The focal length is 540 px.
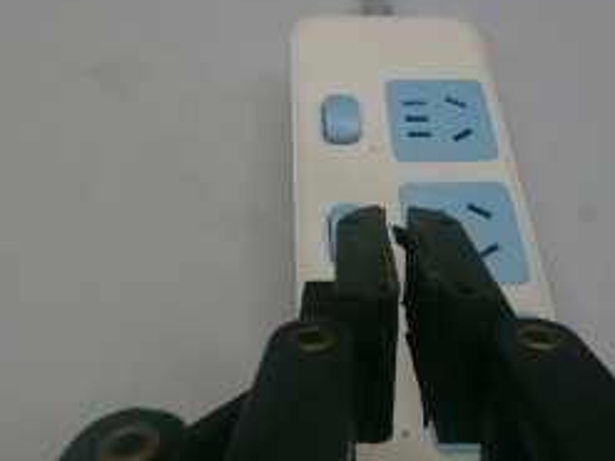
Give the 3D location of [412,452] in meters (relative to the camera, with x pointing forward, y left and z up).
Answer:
(0.127, -0.025, -0.052)

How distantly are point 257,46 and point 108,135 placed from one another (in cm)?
7.2

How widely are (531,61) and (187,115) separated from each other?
14.7 cm

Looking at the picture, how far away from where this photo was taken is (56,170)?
0.649 ft

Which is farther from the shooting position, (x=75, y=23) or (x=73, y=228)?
(x=75, y=23)

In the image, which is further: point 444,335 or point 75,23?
point 75,23

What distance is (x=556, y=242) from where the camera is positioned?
186 mm

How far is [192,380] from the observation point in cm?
16.4

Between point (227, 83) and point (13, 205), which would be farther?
point (227, 83)

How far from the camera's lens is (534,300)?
14.5 cm

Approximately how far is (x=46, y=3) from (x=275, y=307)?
0.171 meters

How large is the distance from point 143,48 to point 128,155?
54 mm

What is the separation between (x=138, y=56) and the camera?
225mm

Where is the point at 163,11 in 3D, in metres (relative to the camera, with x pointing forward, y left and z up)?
(0.238, 0.062, 0.095)

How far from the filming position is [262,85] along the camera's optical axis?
0.218 meters

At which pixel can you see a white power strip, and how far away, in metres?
(419, 135), 0.171 metres

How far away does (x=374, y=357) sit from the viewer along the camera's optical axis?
77 millimetres

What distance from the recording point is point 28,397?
0.162 meters
